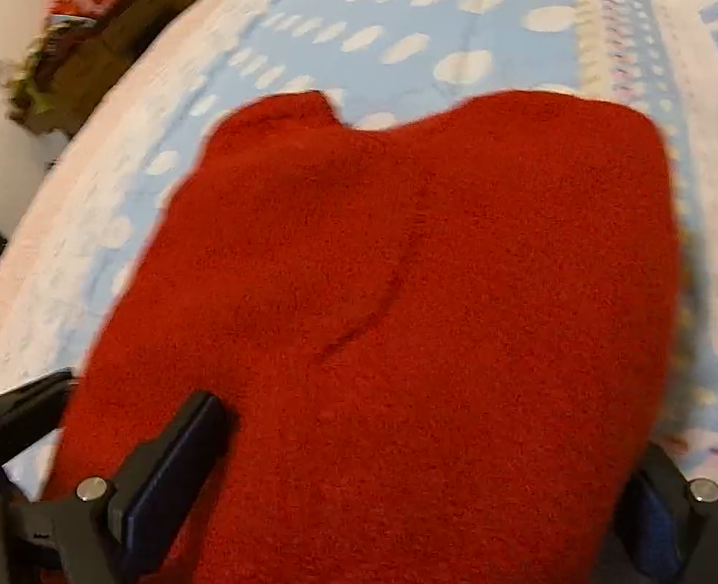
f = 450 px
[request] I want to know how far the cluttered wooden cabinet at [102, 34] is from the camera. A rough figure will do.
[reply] 151 cm
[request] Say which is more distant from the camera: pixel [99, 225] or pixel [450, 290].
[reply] Pixel [99, 225]
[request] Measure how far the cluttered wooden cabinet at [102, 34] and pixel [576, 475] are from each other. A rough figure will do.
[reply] 220 cm
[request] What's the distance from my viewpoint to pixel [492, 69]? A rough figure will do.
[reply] 20 cm
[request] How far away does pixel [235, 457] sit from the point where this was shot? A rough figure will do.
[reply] 10 cm
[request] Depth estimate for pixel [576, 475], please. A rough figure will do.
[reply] 7 cm
